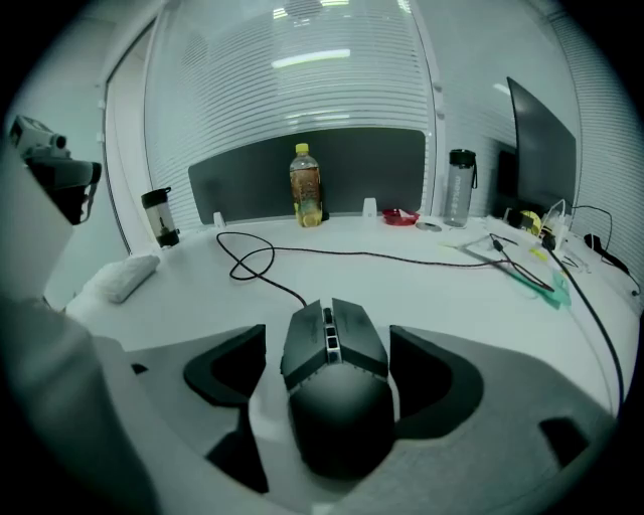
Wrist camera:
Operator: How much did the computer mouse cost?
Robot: I can't tell the mouse's price from the photo.
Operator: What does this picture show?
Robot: A gripper's fisheye view shows a black wired mouse between its jaws on a white desk, with bottles, cables and a monitor farther back.
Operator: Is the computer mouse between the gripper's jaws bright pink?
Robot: No, it's black.
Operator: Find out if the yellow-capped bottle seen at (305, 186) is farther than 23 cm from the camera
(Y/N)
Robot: Y.
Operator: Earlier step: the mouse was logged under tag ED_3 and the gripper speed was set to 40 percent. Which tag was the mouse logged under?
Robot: ED_3
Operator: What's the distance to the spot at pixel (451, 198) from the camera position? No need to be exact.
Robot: 32 cm.
